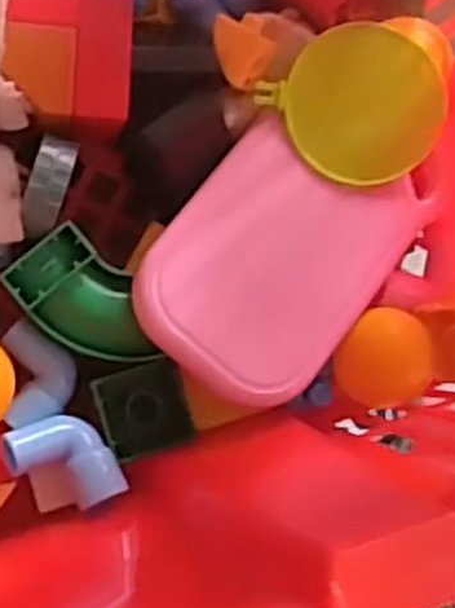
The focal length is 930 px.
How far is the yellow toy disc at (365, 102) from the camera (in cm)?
33.9
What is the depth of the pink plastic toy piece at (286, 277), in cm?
33.1
